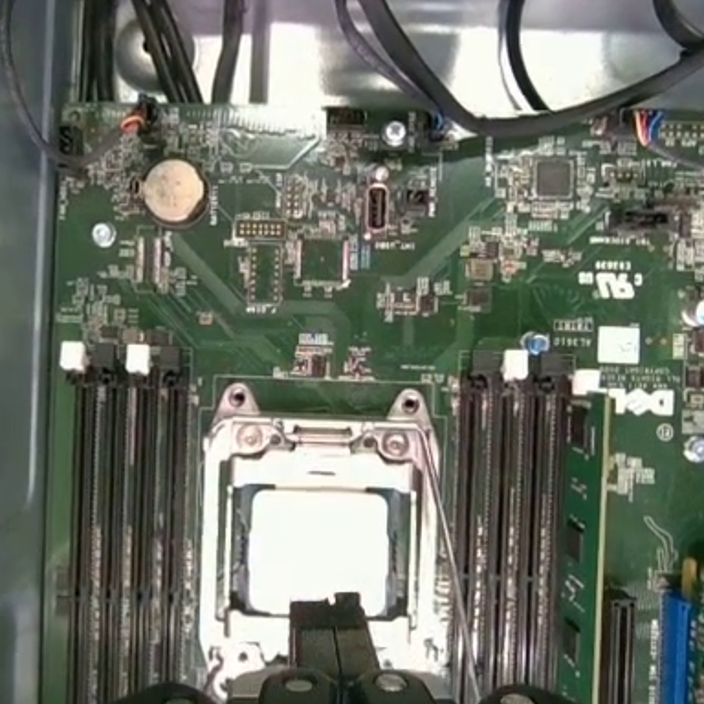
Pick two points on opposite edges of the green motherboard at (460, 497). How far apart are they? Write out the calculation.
Real size ≈ 17.7 cm
Edges: (459, 690), (463, 140)
Apparent size = √((463 − 459)² + (690 − 140)²) = 550 px
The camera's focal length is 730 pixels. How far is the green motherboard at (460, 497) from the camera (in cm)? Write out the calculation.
Depth = focal length × real size ÷ apparent size = 730 × 17.7 ÷ 550 = 23.5 cm
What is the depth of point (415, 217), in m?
0.24
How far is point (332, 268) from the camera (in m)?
0.24
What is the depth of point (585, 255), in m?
0.23
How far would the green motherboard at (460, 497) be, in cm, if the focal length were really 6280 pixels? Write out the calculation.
Depth = focal length × real size ÷ apparent size = 6280 × 17.7 ÷ 550 = 202.1 cm
